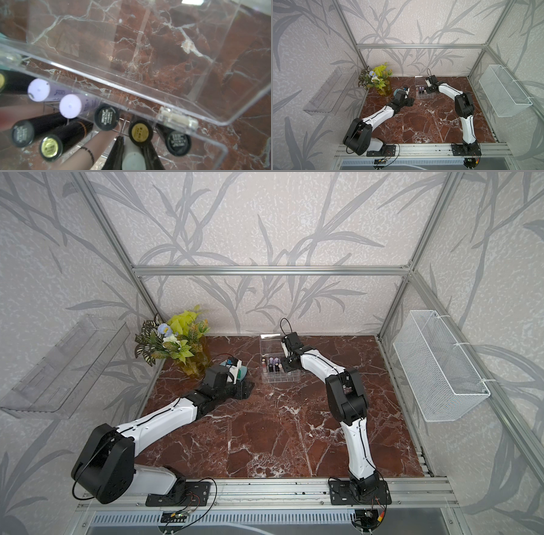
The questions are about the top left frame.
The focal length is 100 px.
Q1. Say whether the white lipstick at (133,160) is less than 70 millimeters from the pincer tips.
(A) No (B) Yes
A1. B

